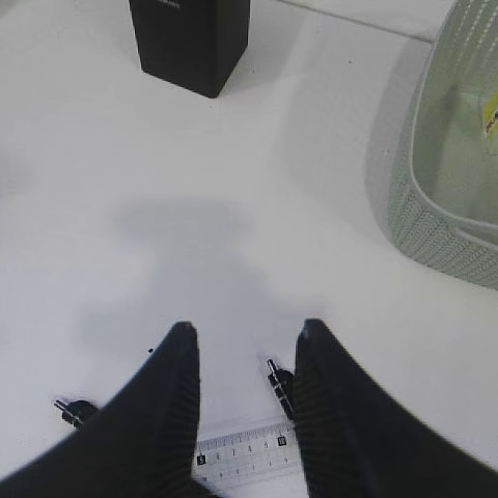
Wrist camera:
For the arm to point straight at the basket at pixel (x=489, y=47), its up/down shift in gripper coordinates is 3.4 cm up.
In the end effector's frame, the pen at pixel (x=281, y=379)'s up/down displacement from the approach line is 15.3 cm down.
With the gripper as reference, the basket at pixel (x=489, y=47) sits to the right.
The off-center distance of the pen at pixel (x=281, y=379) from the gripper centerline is 2.6 cm right.
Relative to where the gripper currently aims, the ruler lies 1.3 cm right and 18.0 cm down.
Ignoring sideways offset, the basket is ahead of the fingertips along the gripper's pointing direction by 34.2 cm.
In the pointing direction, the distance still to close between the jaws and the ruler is 12.7 cm.
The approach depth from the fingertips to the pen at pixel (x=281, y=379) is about 16.0 cm.
